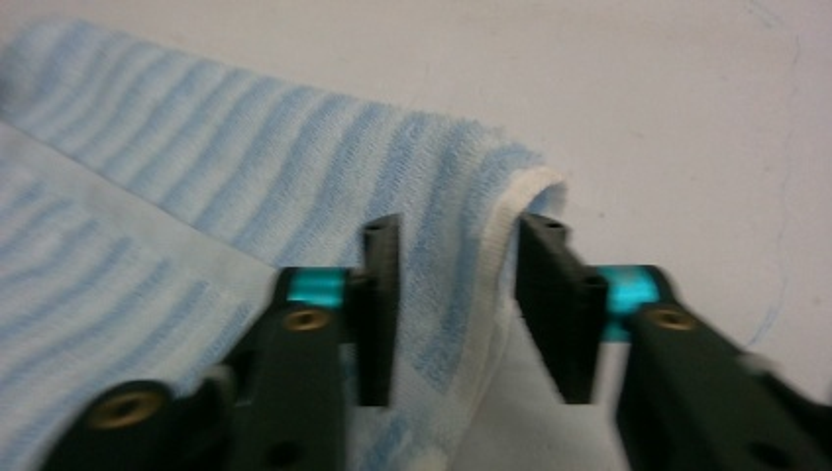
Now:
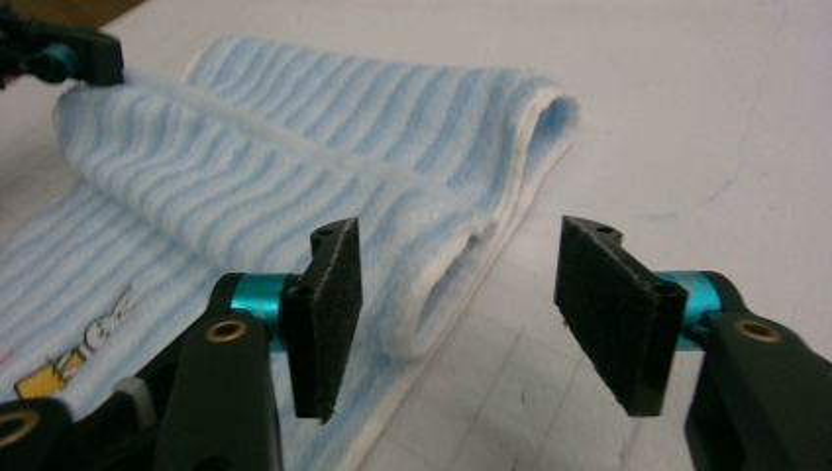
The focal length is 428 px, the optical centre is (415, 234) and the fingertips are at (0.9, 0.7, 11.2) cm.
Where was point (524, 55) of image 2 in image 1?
[478, 80]
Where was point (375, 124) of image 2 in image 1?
[271, 192]
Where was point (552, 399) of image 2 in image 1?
out of view
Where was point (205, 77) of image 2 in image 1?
[17, 82]
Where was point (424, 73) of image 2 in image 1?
[342, 111]
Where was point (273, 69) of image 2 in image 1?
[120, 80]
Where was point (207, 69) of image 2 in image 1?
[18, 70]
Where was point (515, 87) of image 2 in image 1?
[477, 160]
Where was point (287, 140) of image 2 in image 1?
[138, 213]
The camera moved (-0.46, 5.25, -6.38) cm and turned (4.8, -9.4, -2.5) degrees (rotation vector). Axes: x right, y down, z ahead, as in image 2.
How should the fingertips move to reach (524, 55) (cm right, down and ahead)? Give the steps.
Same point in image 1: (478, 80)
Lens distortion: small
With the camera's turn undone = (478, 80) rotated by (-4.8, 9.4, 2.5) degrees = (556, 119)
Shift in y = 119 - 55 = 64 px
Pixels from centre = 119 - 234 = -115 px
Depth = (focal length * move down - pixels from centre * move ahead) / shift = (428 * 5.25 - (-115) * (-6.38)) / 64 = (2247 - 733.7) / 64 = 1513.3 / 64 = 23.6 cm
Right of the camera = (x - centre x) * depth / focal length = (524 - 415) * 23.6 / 428 = 6.0 cm
Down from the camera = (y - centre y) * depth / focal length = (55 - 234) * 23.6 / 428 = -9.9 cm
Offset = (right, down, depth) - fingertips = (6.0, -9.9, 23.6) - (0.9, 0.7, 11.2) = (5.1, -10.6, 12.4) cm
Would the fingertips close on that exact spot? no
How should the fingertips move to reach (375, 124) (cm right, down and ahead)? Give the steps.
Same point in image 1: (271, 192)
Lens distortion: small
With the camera's turn undone = (271, 192) rotated by (-4.8, 9.4, 2.5) degrees = (347, 225)
Shift in y = 225 - 124 = 101 px
Pixels from centre = 225 - 234 = -9 px
Depth = (focal length * move down - pixels from centre * move ahead) / shift = (428 * 5.25 - (-9) * (-6.38)) / 101 = (2247 - 57.42) / 101 = 2189.58 / 101 = 21.7 cm
Right of the camera = (x - centre x) * depth / focal length = (375 - 415) * 21.7 / 428 = -2.0 cm
Down from the camera = (y - centre y) * depth / focal length = (124 - 234) * 21.7 / 428 = -5.6 cm
Offset = (right, down, depth) - fingertips = (-2.0, -5.6, 21.7) - (0.9, 0.7, 11.2) = (-2.9, -6.3, 10.5) cm
Would the fingertips close on that exact spot? no
